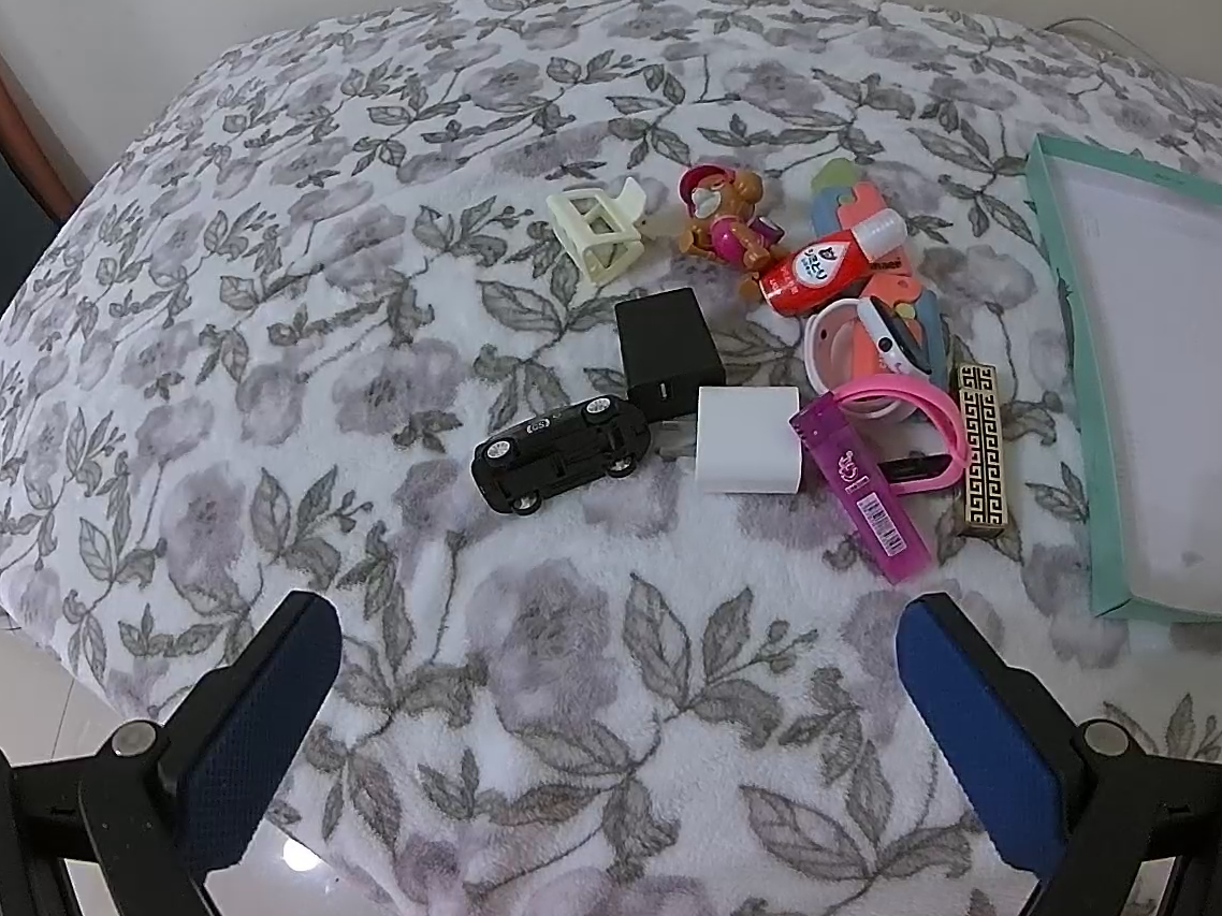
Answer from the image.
the black toy car at x=578, y=444 z distance from camera (centimetres)	26.9
the black box at x=668, y=343 z-depth (centimetres)	28.2
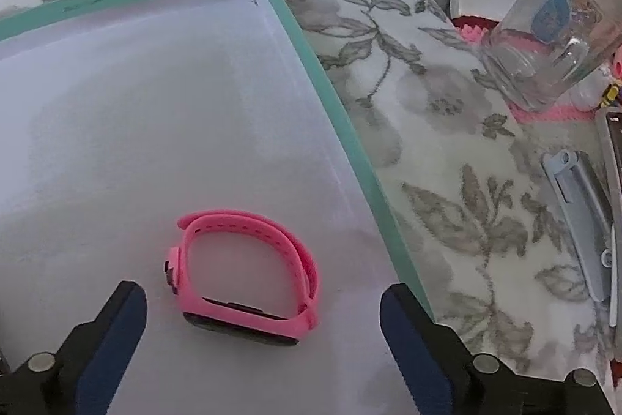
the pink wristband at x=234, y=318 z distance from camera (centimetres)	12.9
